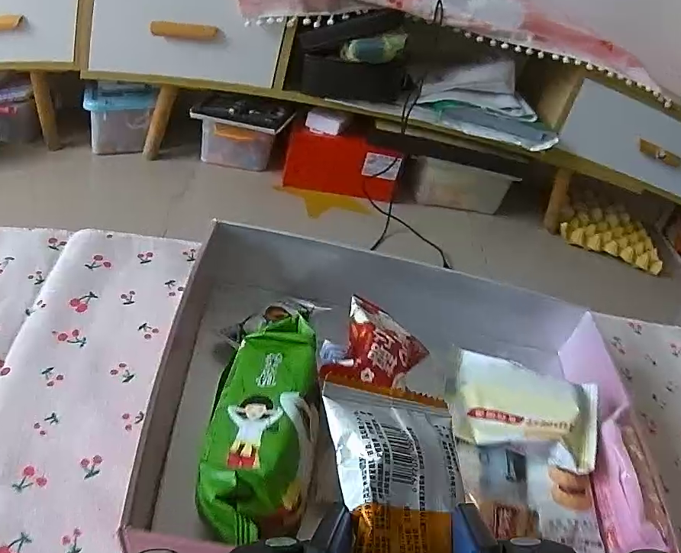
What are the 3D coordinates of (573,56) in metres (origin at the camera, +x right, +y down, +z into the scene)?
(0.416, -0.431, 0.950)

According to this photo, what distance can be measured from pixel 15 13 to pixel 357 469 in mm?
1109

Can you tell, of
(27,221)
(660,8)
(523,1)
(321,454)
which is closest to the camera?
(321,454)

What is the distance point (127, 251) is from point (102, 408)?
12.7 centimetres

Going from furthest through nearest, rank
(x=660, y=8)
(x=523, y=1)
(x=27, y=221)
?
(x=660, y=8), (x=523, y=1), (x=27, y=221)

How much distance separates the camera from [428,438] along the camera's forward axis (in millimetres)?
150

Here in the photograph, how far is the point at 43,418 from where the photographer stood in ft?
0.815

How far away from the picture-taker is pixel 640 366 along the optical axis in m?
0.395

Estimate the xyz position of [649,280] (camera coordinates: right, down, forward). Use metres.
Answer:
(0.719, -0.014, 1.202)

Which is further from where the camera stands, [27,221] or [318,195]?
[318,195]

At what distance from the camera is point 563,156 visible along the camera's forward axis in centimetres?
107.7

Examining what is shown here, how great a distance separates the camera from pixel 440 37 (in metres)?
1.066

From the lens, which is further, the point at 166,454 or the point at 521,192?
the point at 521,192

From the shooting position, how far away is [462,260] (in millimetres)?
1049

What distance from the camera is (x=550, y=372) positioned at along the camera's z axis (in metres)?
0.358

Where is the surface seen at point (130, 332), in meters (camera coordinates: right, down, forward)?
(-0.118, 0.028, 0.305)

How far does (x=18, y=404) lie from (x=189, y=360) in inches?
3.73

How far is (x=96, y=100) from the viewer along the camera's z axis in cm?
102.5

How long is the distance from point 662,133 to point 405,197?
0.562m

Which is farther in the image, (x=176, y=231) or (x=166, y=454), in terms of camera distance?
(x=176, y=231)

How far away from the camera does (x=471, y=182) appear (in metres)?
1.157

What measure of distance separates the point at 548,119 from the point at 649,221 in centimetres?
59.4

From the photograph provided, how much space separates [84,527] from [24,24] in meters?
1.023
